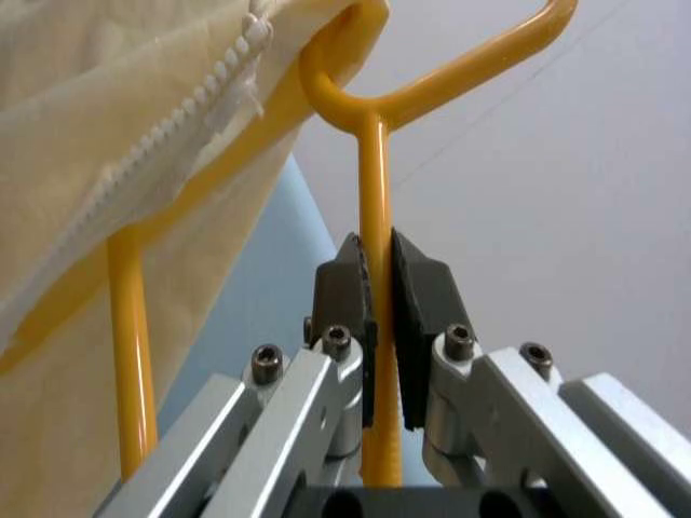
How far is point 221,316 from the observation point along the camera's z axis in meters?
0.571

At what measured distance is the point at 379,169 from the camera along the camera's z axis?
0.136 meters

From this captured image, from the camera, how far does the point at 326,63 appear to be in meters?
0.152

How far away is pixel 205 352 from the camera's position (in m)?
0.563

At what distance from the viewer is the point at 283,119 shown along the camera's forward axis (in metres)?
0.160

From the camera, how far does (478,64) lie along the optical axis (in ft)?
0.460

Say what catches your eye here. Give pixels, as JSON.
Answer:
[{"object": "orange hanger", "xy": [373, 162]}]

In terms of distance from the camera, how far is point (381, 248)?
5.05 inches

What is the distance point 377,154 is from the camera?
137mm
